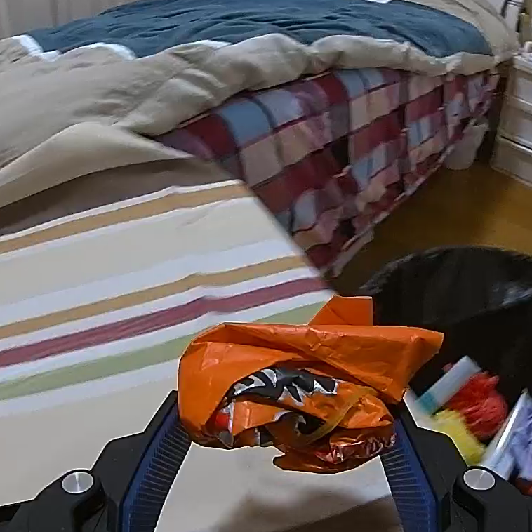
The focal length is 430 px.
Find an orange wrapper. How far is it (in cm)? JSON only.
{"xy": [311, 391], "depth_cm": 9.0}
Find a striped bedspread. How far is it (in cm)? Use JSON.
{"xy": [20, 330], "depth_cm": 20.9}
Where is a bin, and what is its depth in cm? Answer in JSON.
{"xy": [503, 309], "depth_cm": 36.2}
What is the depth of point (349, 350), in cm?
9.9
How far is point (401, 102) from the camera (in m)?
0.812
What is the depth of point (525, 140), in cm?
147.5
